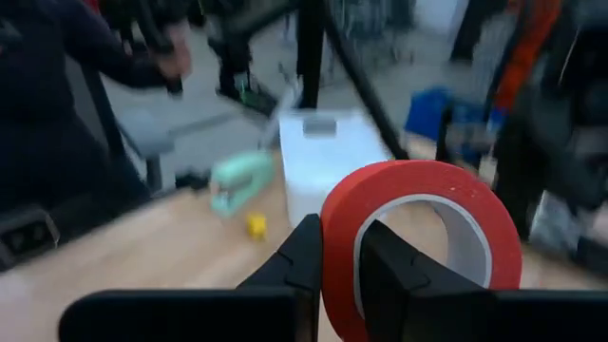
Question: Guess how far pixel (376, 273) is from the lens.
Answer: about 75 millimetres

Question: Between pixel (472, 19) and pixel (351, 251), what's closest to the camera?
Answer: pixel (351, 251)

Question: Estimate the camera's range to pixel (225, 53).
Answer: about 688 millimetres

